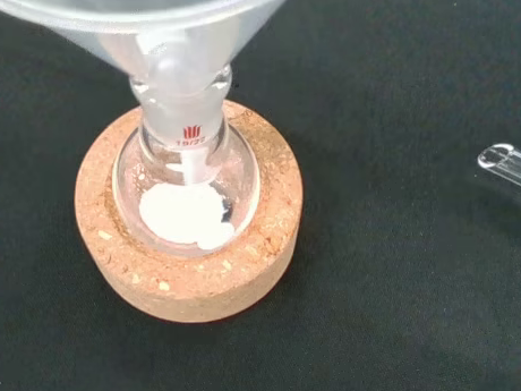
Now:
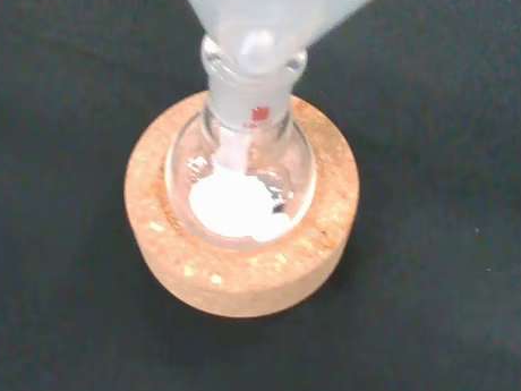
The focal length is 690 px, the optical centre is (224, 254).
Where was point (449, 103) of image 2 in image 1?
[395, 109]
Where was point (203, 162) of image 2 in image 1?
[148, 172]
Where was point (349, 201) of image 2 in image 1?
[293, 207]
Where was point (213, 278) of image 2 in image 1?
[161, 285]
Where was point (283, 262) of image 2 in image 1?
[229, 268]
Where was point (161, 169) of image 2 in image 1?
[109, 178]
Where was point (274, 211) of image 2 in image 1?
[223, 218]
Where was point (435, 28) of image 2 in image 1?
[383, 35]
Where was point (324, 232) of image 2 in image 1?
[269, 239]
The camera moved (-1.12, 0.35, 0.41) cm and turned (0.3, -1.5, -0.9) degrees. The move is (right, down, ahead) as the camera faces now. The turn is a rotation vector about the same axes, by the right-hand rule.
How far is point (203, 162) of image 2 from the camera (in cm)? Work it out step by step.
Same point in image 1: (148, 172)
Lens distortion: small
With the camera's turn undone = (148, 172) rotated by (-0.3, 1.5, 0.9) degrees = (168, 175)
Shift in x = 168 - 203 = -35 px
Pixels from centre = 168 - 224 = -56 px
Depth = (focal length * move right - pixels from centre * move ahead) / shift = (690 * (-1.12) - (-56) * 0.41) / (-35) = (-772.8 - (-22.96)) / (-35) = -749.84 / (-35) = 21.4 cm
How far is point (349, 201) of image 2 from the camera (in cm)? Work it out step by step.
Same point in image 1: (293, 207)
Lens distortion: small
With the camera's turn undone = (293, 207) rotated by (-0.3, 1.5, 0.9) degrees = (312, 212)
Shift in x = 312 - 349 = -37 px
Pixels from centre = 312 - 224 = 88 px
Depth = (focal length * move right - pixels from centre * move ahead) / shift = (690 * (-1.12) - 88 * 0.41) / (-37) = (-772.8 - 36.08) / (-37) = -808.88 / (-37) = 21.9 cm
